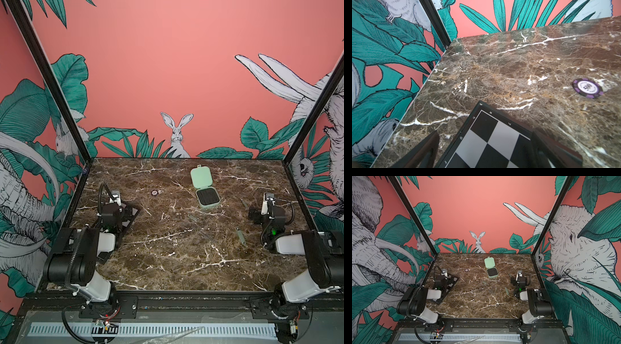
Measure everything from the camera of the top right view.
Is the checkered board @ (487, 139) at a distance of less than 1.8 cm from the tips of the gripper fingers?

No.

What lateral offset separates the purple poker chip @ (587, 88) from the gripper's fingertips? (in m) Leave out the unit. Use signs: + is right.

0.186

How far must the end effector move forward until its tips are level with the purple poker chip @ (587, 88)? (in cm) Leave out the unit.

8.3

